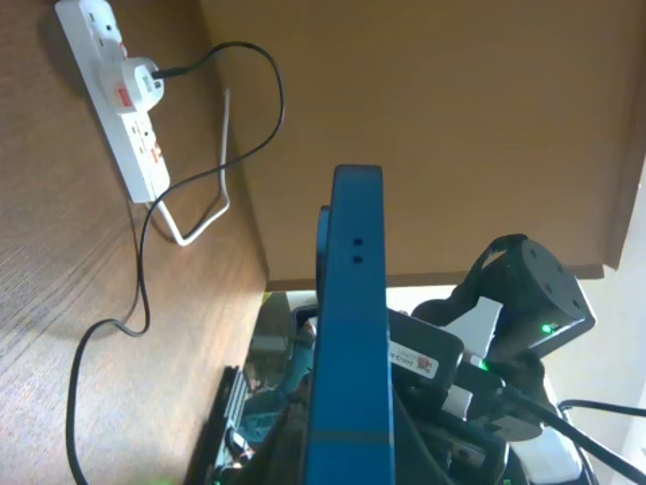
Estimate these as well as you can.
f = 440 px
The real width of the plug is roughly 51 millimeters.
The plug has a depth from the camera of 418 millimeters.
